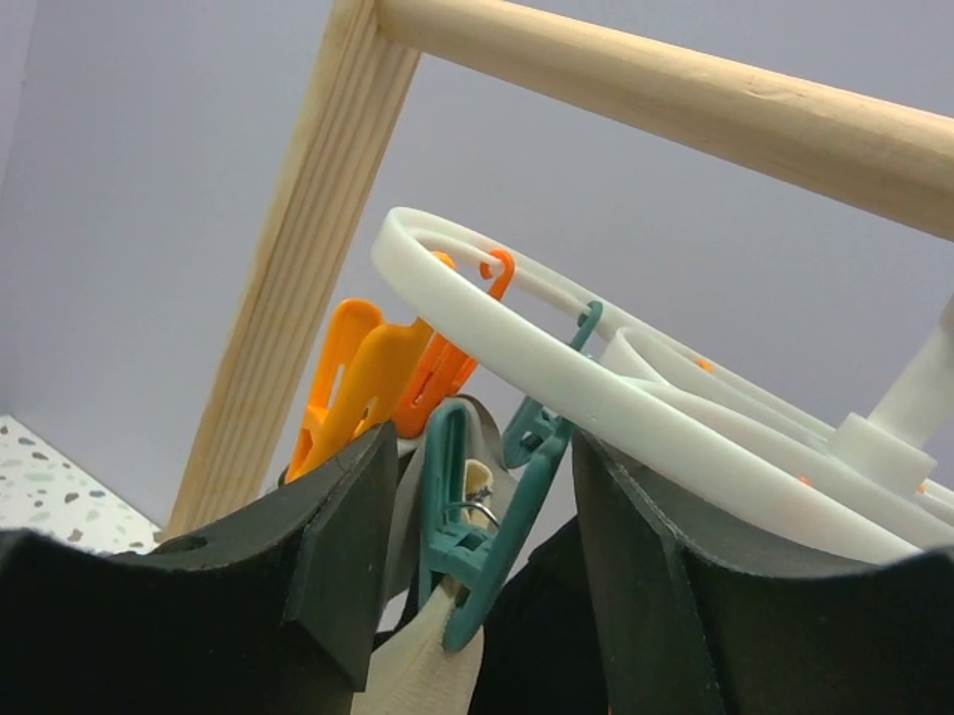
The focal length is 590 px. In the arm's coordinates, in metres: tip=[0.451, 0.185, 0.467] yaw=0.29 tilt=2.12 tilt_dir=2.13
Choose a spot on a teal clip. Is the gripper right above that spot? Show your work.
Teal clip: at (465, 551)
Going straight down, the gripper lands at: (467, 471)
Offset right in the picture: about 0.005 m
Offset up in the picture: about -0.017 m
Picture right, in the arm's axes = (cos(yaw), sin(yaw)) = (cos(0.29), sin(0.29)) = (0.958, 0.286)
Picture up, in the arm's axes = (-sin(yaw), cos(yaw)) = (-0.286, 0.958)
Move = offset right * picture right + offset up * picture up = 0.005 * (0.958, 0.286) + (-0.017) * (-0.286, 0.958) = (0.010, -0.015) m
New position = tip + move = (0.451, 0.185) + (0.010, -0.015) = (0.461, 0.170) m
Length of the move = sqrt(0.010^2 + (-0.015)^2) = 0.018 m
Lined up (within 0.02 m)? 0.018 < 0.02, so yes
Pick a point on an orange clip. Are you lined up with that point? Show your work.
Orange clip: at (444, 368)
Going straight down, the gripper lands at: (467, 471)
Offset right in the picture: about -0.015 m
Offset up in the picture: about 0.012 m
Picture right, in the arm's axes = (cos(yaw), sin(yaw)) = (cos(0.29), sin(0.29)) = (0.958, 0.286)
Picture up, in the arm's axes = (-sin(yaw), cos(yaw)) = (-0.286, 0.958)
Move = offset right * picture right + offset up * picture up = -0.015 * (0.958, 0.286) + 0.012 * (-0.286, 0.958) = (-0.018, 0.007) m
New position = tip + move = (0.451, 0.185) + (-0.018, 0.007) = (0.433, 0.192) m
Length of the move = sqrt((-0.018)^2 + 0.007^2) = 0.019 m
Lined up (within 0.02 m)? 0.019 < 0.02, so yes
